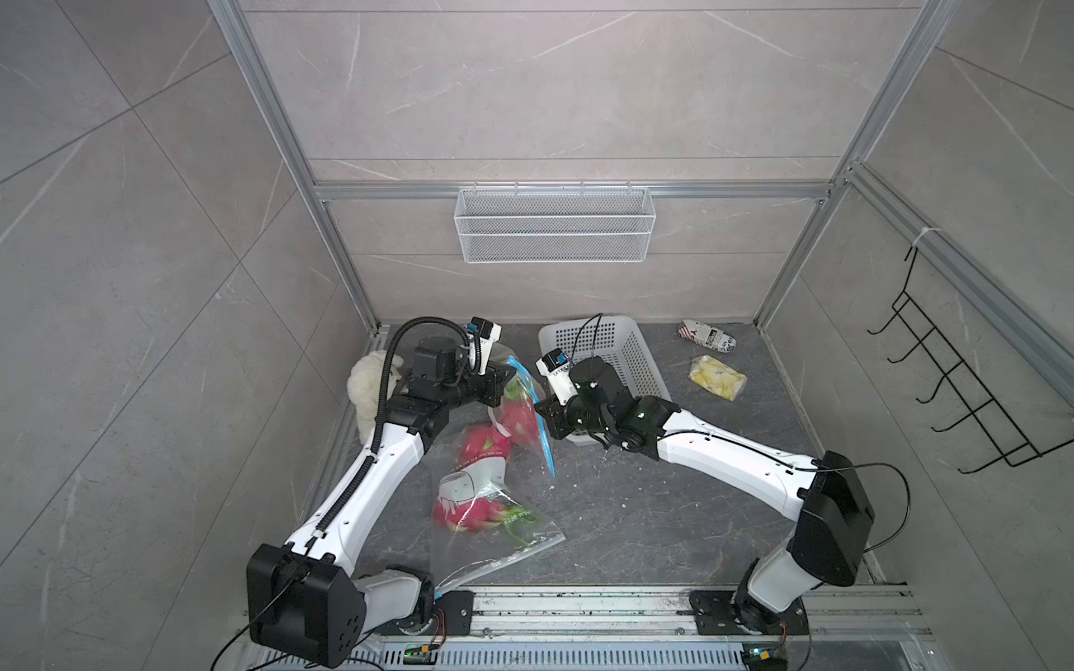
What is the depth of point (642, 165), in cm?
91.0
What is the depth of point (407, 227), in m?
1.026
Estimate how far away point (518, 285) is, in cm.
116.5
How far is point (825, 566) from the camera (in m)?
0.455
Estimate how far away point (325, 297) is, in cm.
105.0
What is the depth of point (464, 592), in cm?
77.1
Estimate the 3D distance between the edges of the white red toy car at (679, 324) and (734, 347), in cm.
15.9
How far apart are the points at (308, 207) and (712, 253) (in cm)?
100.5
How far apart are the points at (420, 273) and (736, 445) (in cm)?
92.1
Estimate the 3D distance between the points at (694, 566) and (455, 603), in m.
0.467
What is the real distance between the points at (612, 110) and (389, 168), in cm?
49.8
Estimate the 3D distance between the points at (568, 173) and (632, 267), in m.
0.319
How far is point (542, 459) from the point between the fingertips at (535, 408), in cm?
10.3
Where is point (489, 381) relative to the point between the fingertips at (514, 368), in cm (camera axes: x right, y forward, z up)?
-3.4, -9.9, -1.9
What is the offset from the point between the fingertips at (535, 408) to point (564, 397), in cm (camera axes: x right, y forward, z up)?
5.1, -9.8, 3.2
